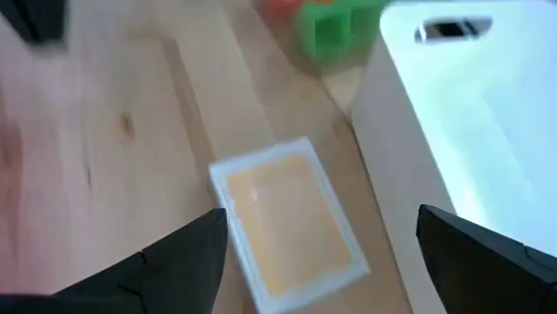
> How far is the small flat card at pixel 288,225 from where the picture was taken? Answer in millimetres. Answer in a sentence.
The small flat card at pixel 288,225 sits 192 mm from the camera.
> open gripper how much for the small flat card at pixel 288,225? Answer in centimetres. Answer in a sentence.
The small flat card at pixel 288,225 is roughly 6.7 cm across.
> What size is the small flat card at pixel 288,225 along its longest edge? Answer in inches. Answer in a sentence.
At its longest, the small flat card at pixel 288,225 measures roughly 3.7 in.
